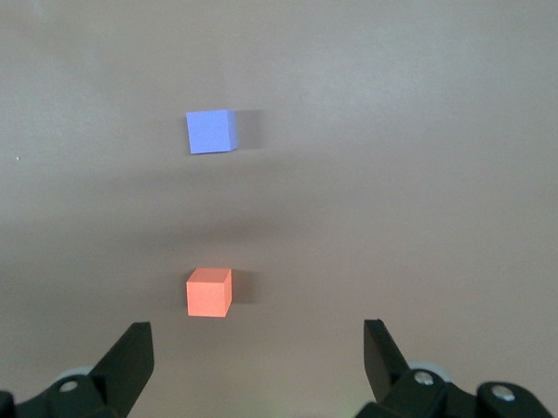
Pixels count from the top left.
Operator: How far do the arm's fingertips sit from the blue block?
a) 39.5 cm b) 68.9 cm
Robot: a)
